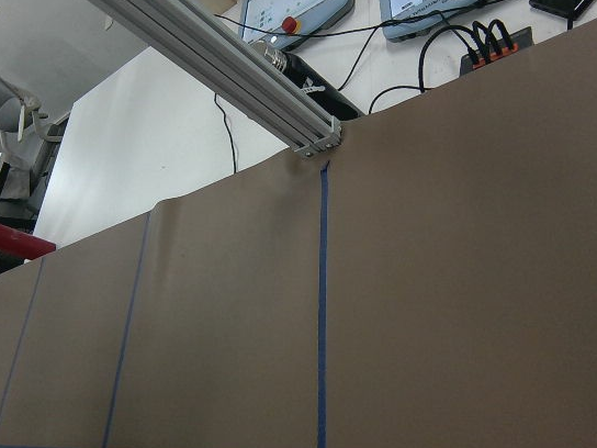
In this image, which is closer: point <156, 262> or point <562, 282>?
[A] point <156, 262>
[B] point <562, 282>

B

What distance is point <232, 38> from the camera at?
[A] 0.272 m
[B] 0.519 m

B

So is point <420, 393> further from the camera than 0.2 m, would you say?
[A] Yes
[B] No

A

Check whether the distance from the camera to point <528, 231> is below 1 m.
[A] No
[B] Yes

B

